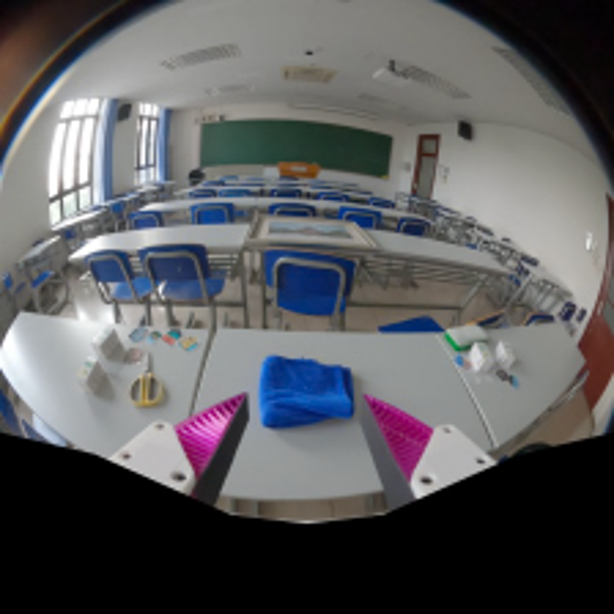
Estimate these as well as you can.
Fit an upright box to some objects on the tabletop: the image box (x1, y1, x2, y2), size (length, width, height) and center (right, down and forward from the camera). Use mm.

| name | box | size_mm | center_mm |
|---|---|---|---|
| blue towel | [260, 356, 354, 428] | [169, 133, 49] | [3, 154, 418] |

